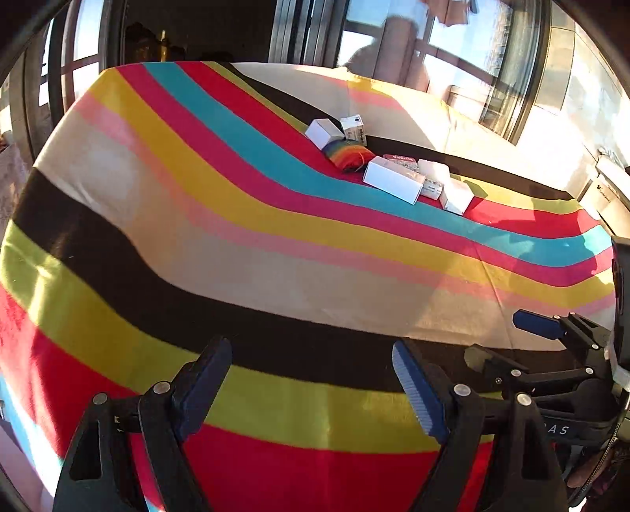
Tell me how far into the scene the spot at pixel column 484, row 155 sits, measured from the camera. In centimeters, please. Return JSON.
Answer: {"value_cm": 34}
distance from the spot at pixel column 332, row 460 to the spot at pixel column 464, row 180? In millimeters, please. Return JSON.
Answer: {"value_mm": 459}
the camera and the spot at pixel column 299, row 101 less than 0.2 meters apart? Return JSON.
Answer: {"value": false}
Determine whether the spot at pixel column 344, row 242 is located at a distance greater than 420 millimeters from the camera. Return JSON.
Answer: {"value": false}
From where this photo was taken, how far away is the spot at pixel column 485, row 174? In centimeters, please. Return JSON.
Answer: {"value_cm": 35}
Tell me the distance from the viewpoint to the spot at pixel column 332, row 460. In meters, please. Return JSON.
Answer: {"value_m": 0.11}
